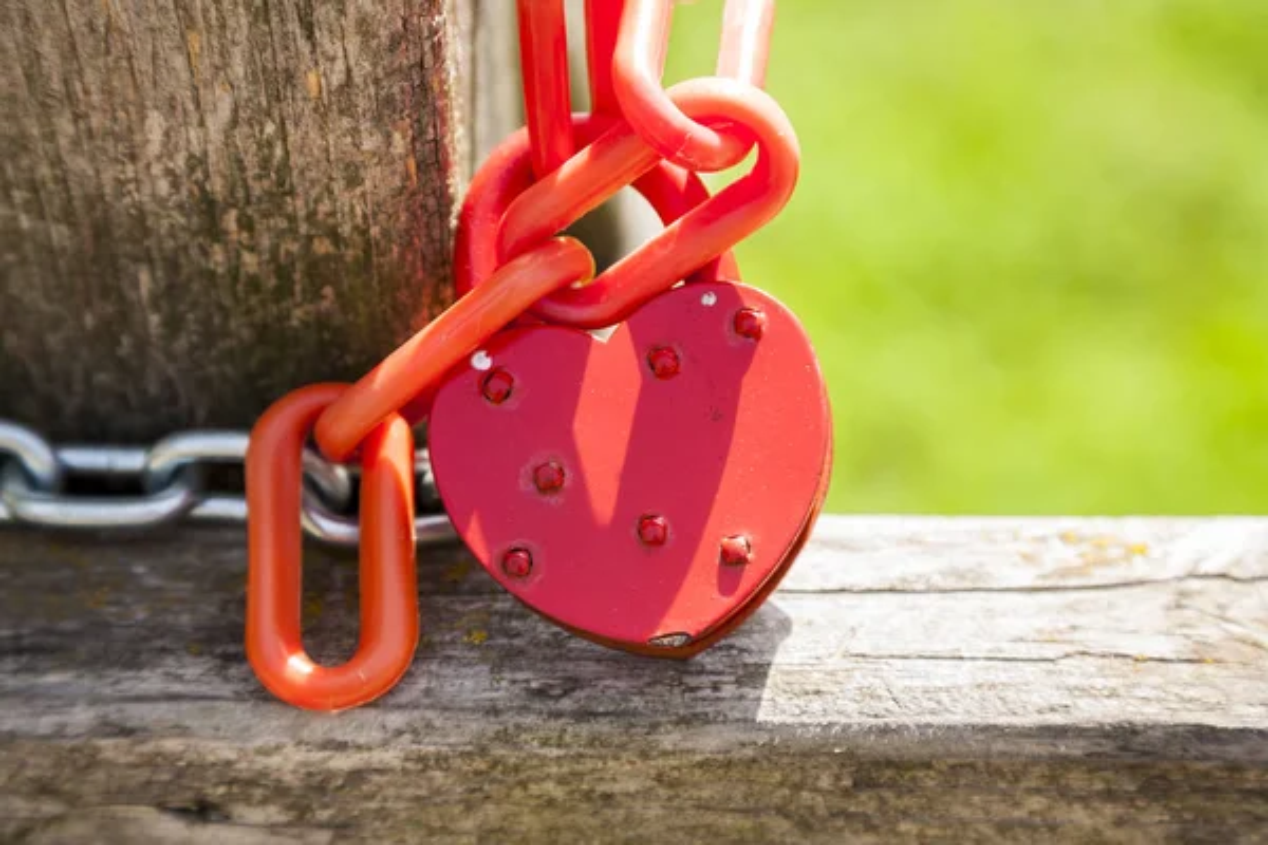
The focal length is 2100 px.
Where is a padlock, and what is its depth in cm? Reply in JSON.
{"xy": [637, 425], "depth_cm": 31.3}
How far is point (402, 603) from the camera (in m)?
0.312
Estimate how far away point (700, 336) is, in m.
0.314
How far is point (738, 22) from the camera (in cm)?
32.3
